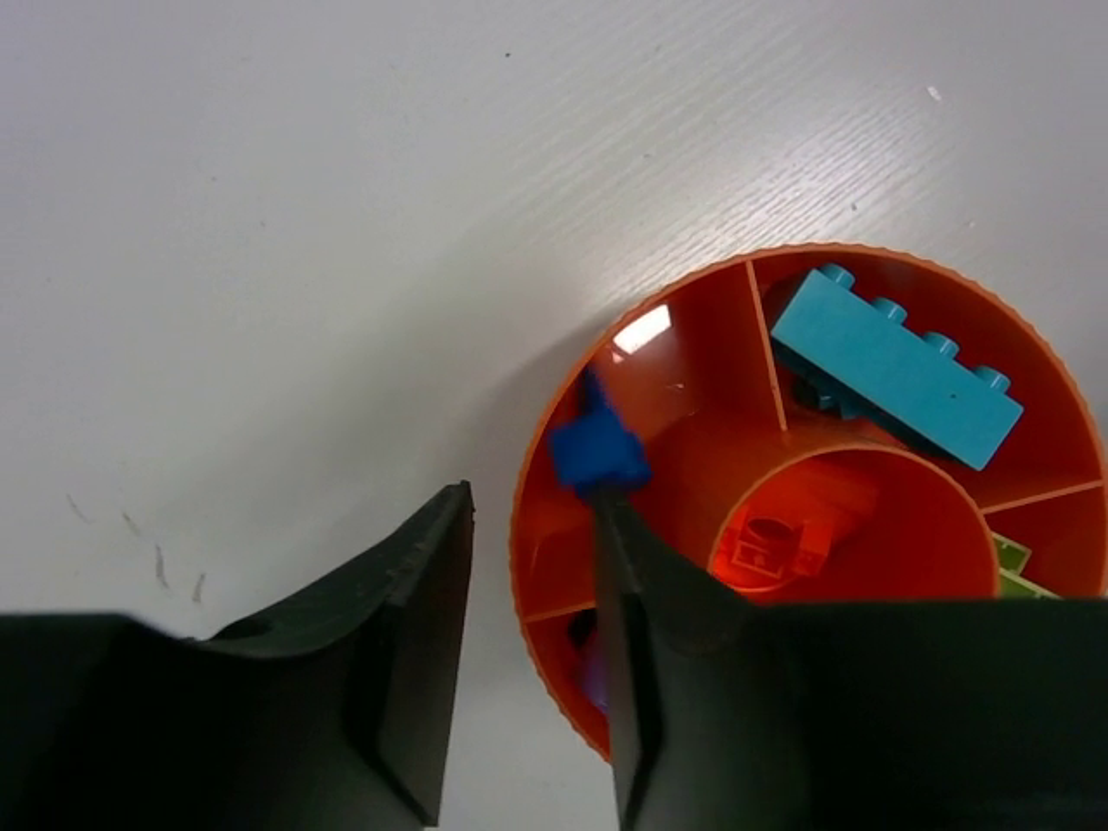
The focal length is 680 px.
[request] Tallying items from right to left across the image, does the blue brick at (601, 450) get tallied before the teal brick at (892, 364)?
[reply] no
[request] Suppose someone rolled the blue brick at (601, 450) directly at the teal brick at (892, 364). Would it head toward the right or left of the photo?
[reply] right
